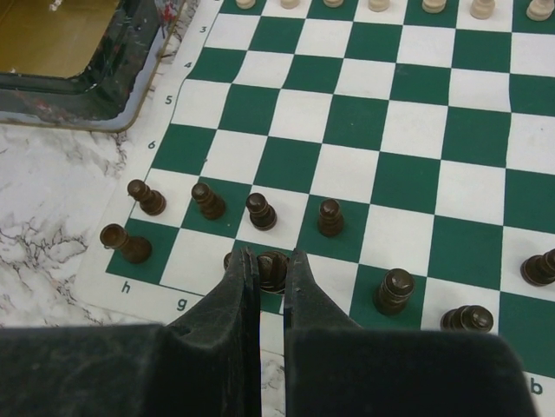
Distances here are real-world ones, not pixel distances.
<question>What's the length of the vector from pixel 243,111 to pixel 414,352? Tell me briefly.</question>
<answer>0.249 meters or so.</answer>
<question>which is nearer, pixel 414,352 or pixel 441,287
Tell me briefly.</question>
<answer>That would be pixel 414,352.</answer>
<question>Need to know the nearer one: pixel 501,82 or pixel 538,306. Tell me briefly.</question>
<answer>Pixel 538,306.</answer>
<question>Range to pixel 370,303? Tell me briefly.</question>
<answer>About 0.200 meters from the camera.</answer>
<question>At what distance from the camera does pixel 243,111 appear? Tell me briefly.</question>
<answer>Pixel 243,111 sits about 0.265 meters away.</answer>
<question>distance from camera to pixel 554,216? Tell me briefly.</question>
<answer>About 0.201 meters from the camera.</answer>
